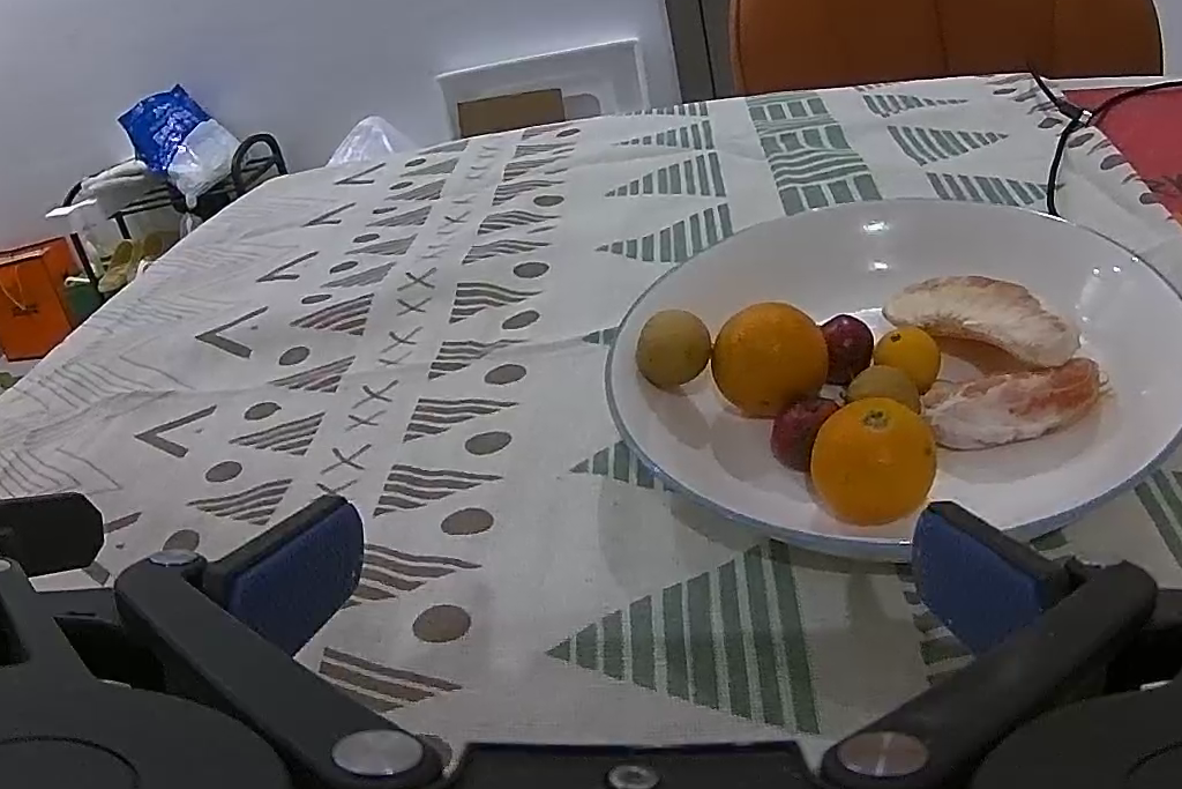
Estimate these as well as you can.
Q: Looking at the yellow-green round fruit near (676,342), how wide is it (centimetres)? Leave out the unit.
A: 2.5
Q: the yellow-green round fruit near (676,342) or the white plate near (843,259) nearer to camera
A: yellow-green round fruit
